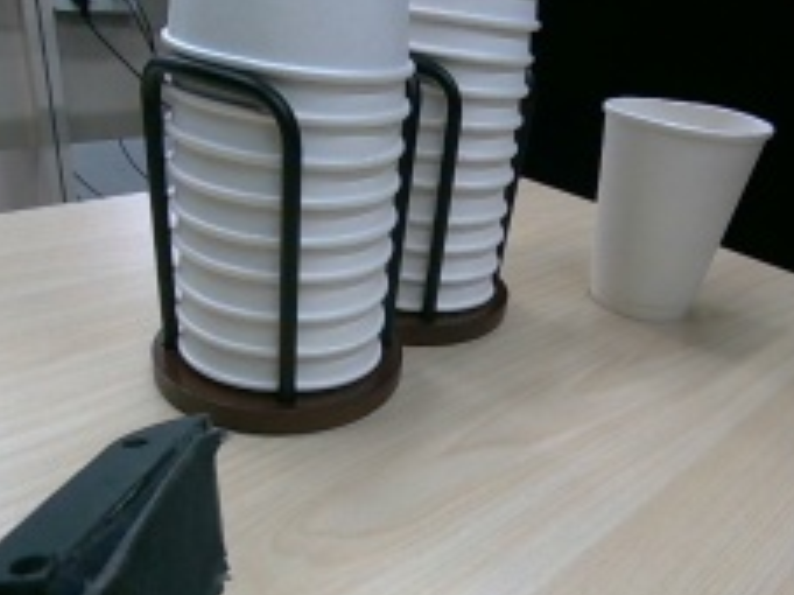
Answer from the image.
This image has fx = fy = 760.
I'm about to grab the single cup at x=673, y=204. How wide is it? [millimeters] Side to side, the width of the single cup at x=673, y=204 is about 69 mm.
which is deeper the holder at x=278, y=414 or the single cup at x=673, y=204 Of the holder at x=278, y=414 and the single cup at x=673, y=204, the one sitting further away is the single cup.
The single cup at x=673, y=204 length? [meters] Judging from the image, the single cup at x=673, y=204 is about 0.121 m long.
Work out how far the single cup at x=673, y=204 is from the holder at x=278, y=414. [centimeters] The direct distance between the single cup at x=673, y=204 and the holder at x=278, y=414 works out to 23.1 cm.
